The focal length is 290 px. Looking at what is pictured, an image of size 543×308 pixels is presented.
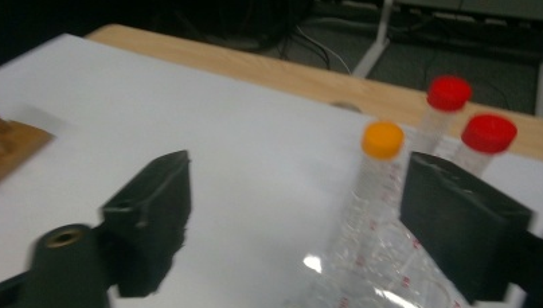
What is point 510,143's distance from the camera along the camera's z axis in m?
0.142

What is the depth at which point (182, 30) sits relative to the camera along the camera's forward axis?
1.524 m

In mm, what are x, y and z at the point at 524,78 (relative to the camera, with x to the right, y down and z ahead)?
(1154, -343, 1340)

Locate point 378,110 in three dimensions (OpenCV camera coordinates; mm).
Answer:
(136, -55, 375)

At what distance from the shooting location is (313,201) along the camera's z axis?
0.887 feet

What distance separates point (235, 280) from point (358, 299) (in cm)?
9.1

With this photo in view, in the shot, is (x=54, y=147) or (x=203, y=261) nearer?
(x=203, y=261)

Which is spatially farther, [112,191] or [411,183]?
[112,191]

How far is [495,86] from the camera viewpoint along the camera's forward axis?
4.319 feet

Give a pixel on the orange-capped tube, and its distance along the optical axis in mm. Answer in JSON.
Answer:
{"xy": [381, 168], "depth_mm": 163}

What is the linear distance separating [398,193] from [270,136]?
14.4cm

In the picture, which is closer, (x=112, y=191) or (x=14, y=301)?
(x=14, y=301)

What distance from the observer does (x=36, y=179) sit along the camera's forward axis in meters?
0.311

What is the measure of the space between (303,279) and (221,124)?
0.201 meters

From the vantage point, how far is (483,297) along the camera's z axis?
0.065 meters

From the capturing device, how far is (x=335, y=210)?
0.262 meters

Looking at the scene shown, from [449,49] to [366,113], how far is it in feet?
4.985

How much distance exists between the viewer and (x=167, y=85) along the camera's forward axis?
1.363ft
